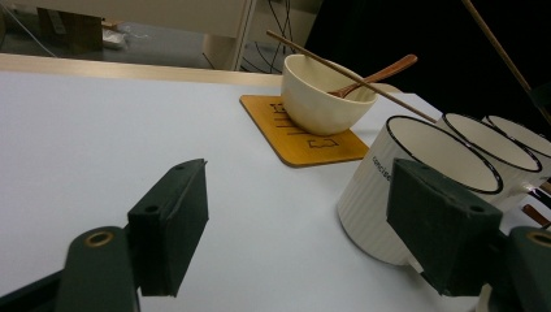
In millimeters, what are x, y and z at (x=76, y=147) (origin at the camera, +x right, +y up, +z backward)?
(-160, 7, -225)

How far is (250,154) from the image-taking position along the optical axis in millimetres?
288

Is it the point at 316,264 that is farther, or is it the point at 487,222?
the point at 316,264

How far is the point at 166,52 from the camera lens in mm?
1985

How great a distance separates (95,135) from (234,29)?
154.8 centimetres

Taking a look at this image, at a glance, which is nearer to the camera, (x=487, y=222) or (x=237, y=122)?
(x=487, y=222)

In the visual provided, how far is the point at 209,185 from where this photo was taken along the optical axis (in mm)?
239

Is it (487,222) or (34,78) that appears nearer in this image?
(487,222)

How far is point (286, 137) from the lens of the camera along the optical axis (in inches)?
12.85

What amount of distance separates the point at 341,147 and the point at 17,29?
210.2 centimetres

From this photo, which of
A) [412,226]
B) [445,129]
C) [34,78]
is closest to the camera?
[412,226]

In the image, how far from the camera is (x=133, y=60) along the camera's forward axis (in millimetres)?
1744

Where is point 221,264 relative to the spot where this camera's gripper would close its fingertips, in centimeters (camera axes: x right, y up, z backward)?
(-4.6, -6.6, -7.5)

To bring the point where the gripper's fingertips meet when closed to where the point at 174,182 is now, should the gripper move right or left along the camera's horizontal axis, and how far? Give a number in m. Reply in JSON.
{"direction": "left", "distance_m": 0.038}

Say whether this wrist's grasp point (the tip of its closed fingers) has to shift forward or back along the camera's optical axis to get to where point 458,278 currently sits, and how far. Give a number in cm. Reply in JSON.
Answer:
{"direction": "back", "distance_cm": 4.4}

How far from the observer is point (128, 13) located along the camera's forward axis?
1355mm

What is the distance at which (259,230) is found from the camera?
0.715 ft

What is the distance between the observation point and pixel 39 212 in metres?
0.177

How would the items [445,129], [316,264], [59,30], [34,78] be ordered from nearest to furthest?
1. [316,264]
2. [445,129]
3. [34,78]
4. [59,30]

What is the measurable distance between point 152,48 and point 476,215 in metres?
2.237

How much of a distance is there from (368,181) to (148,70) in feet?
1.117

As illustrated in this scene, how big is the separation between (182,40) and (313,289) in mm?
2407

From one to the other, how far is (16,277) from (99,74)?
0.899 feet

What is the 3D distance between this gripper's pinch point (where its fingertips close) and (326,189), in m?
0.178

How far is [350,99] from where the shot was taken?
376 millimetres

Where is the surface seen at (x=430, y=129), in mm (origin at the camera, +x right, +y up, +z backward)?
(134, 23, -239)

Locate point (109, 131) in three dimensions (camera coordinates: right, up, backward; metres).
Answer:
(-0.147, 0.022, -0.251)
